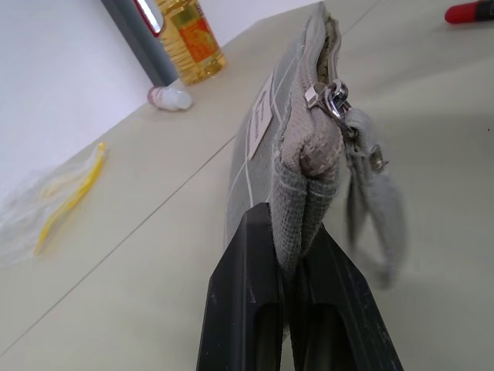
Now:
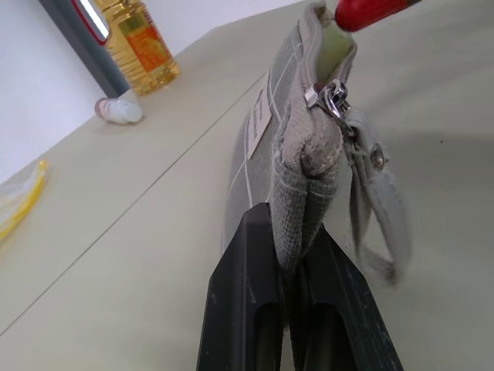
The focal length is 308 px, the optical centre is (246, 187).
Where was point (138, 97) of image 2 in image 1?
[186, 86]
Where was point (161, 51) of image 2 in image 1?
[210, 42]
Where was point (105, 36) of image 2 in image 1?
[159, 28]
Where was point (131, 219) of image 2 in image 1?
[183, 193]
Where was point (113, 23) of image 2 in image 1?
[167, 16]
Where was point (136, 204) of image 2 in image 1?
[187, 181]
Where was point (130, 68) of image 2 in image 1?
[181, 58]
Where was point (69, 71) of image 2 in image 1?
[123, 62]
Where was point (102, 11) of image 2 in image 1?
[158, 5]
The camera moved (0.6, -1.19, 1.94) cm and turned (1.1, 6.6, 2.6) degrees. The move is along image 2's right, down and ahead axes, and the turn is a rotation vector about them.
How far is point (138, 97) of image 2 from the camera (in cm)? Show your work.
In image 1: (186, 86)
Lens distortion: small
Without the rotation = (186, 86) rotated by (-1.1, -6.6, -2.6) degrees = (144, 93)
Disparity in x = 144 - 138 = 6 px, too small to triangulate
Estimated depth ≈ 57.3 cm
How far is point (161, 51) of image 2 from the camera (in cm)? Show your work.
In image 1: (210, 42)
Lens distortion: small
Without the rotation = (210, 42) rotated by (-1.1, -6.6, -2.6) degrees = (167, 49)
Disparity in x = 167 - 161 = 6 px, too small to triangulate
Estimated depth ≈ 53.2 cm
